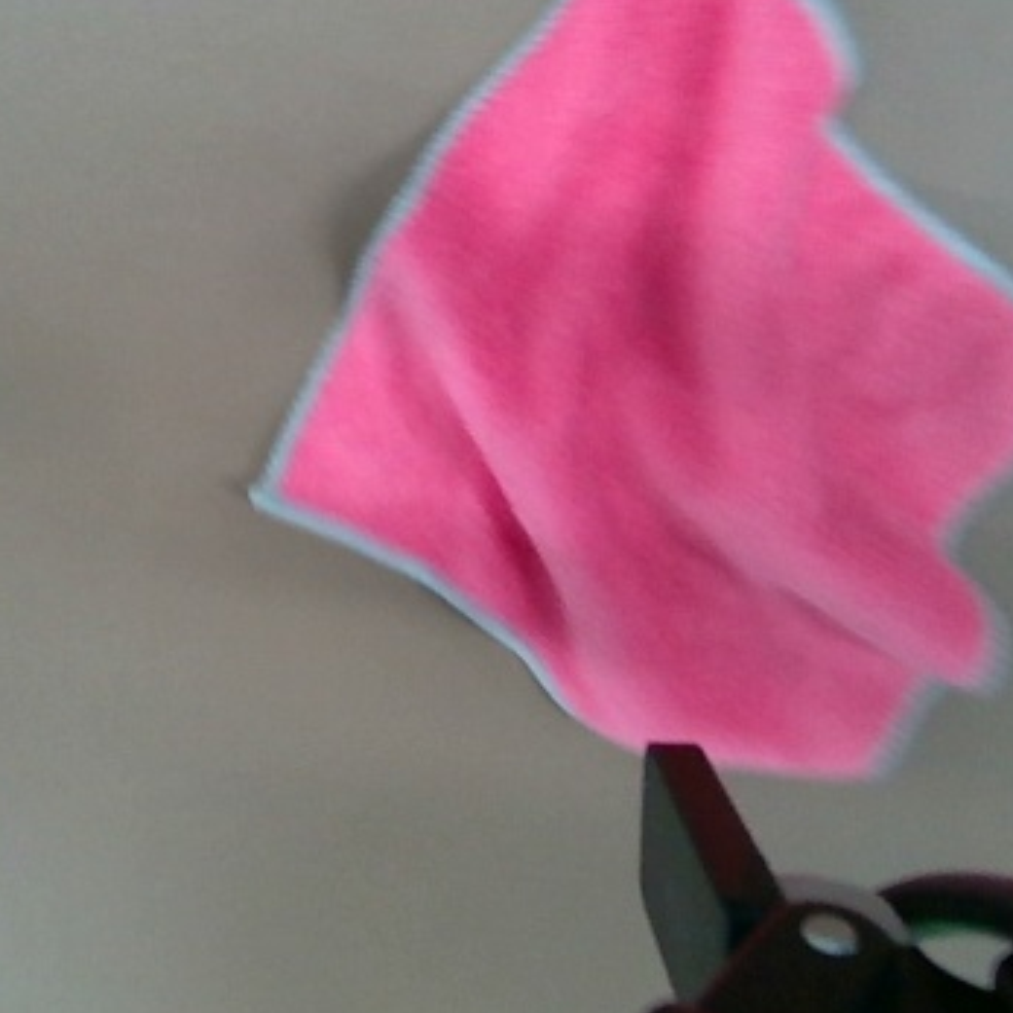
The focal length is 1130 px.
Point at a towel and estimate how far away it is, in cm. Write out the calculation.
Location: (669, 392)
Edges: (433, 144), (974, 505)
Size in the image = √((974 − 433)² + (505 − 144)²) = 650 px
Real size ≈ 20.1 cm
Depth = focal length × real size ÷ size in the image = 1130 × 20.1 ÷ 650 = 34.9 cm
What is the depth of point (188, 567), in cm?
36.1
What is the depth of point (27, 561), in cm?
36.2
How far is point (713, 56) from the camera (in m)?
0.313
